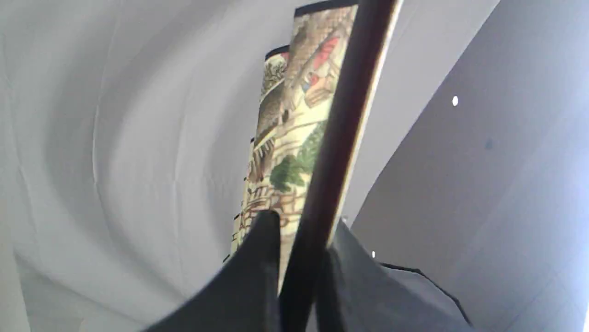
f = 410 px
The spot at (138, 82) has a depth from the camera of 46.0 inches.
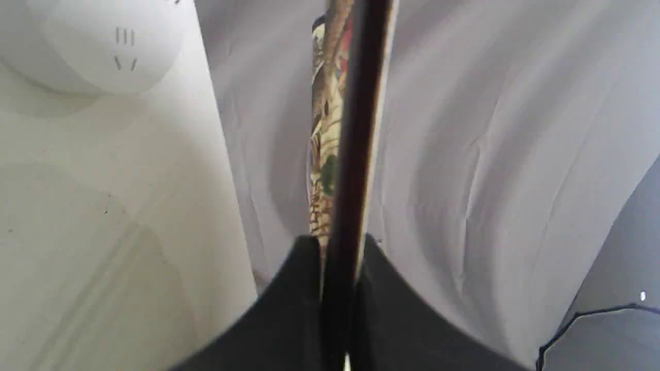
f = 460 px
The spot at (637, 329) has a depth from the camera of 76.2 inches.
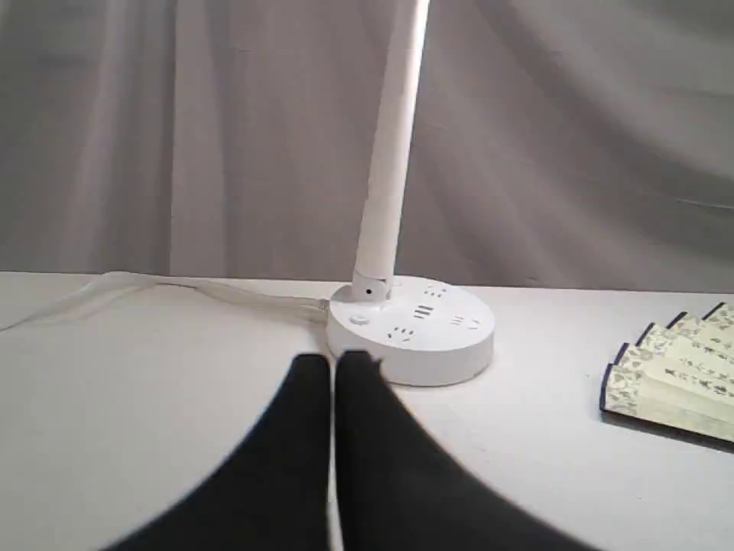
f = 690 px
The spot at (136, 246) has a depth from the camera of 56.8 inches.
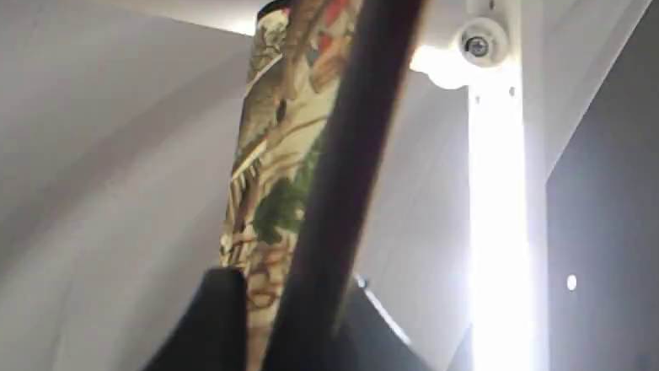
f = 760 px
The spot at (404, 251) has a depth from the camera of 54.3 inches.
